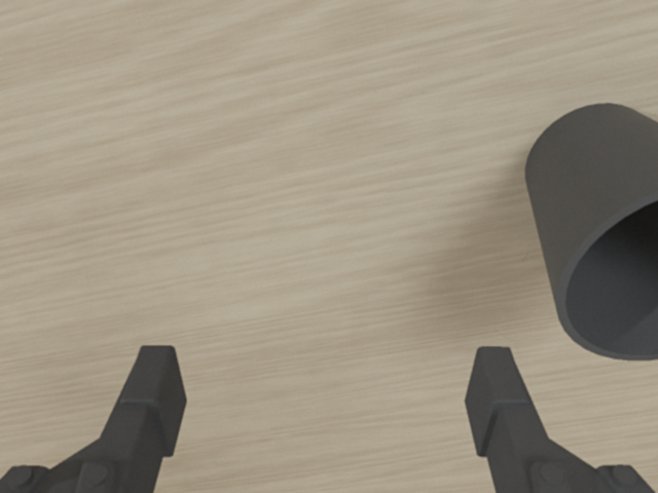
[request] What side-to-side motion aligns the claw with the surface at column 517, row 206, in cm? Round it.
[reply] 8 centimeters to the right
